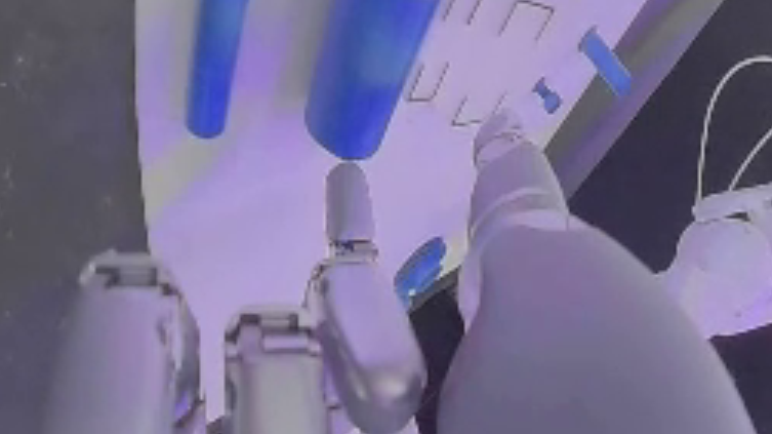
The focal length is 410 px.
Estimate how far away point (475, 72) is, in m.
0.194
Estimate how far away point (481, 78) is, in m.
0.199
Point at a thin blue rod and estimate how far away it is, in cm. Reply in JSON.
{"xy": [219, 26], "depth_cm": 9.1}
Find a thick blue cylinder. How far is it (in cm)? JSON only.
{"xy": [370, 44], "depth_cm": 12.0}
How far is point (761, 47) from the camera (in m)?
0.543
